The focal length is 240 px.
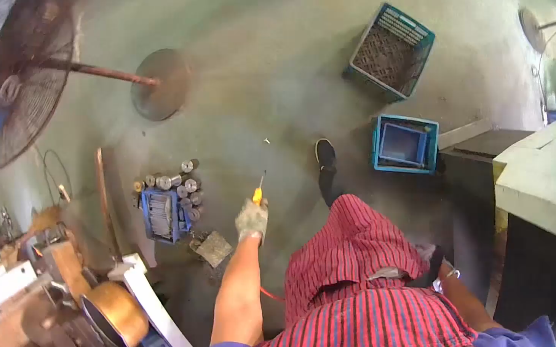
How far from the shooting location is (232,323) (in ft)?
0.96

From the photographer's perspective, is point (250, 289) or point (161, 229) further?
point (161, 229)

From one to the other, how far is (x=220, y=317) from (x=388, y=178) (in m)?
1.03

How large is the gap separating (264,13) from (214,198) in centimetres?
100.7

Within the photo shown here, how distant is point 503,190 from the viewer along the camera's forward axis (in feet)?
1.03

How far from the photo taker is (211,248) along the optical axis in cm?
129.2

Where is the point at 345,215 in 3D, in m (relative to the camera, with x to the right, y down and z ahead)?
(0.202, 0.127, 0.683)

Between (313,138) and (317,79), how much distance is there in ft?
1.01

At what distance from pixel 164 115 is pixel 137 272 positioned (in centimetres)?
90.0

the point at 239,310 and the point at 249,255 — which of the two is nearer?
the point at 239,310

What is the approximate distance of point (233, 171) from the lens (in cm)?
122.2

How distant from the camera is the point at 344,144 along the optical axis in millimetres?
1142

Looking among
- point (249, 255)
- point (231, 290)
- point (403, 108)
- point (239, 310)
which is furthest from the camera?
point (403, 108)

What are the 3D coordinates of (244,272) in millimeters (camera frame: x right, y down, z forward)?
(-64, 182, 406)

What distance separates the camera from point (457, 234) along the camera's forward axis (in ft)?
2.98

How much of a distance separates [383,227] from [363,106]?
0.79 metres

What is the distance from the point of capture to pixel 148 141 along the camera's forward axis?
4.177 feet

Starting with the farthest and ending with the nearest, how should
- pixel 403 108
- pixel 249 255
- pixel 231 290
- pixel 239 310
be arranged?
pixel 403 108, pixel 249 255, pixel 231 290, pixel 239 310

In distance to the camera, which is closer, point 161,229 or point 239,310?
point 239,310

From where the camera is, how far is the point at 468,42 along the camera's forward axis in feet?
3.12

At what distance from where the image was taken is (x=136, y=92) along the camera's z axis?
3.934 ft

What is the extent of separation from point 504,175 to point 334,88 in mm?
940

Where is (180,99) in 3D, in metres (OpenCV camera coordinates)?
(-0.542, -0.397, 1.178)
